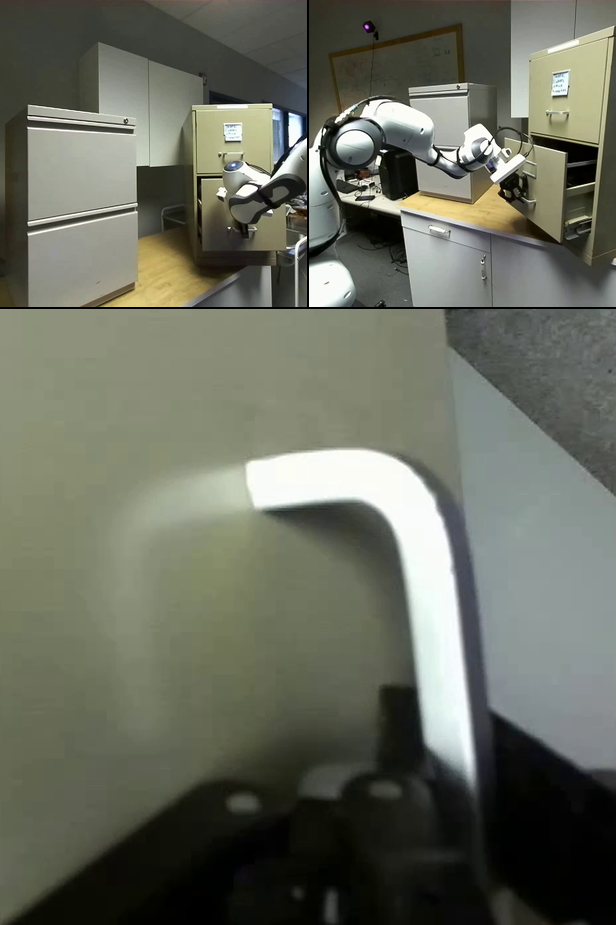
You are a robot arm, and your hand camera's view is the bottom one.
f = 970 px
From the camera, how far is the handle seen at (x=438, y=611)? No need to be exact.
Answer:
Its depth is about 6 in.
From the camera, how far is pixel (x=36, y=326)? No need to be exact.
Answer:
Its depth is about 6 in.
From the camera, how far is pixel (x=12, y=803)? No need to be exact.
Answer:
Its depth is about 5 in.
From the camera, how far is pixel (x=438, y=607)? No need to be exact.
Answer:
Its depth is about 6 in.
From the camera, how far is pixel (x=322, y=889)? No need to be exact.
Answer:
Its depth is about 5 in.
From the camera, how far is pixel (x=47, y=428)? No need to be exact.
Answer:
Its depth is about 6 in.
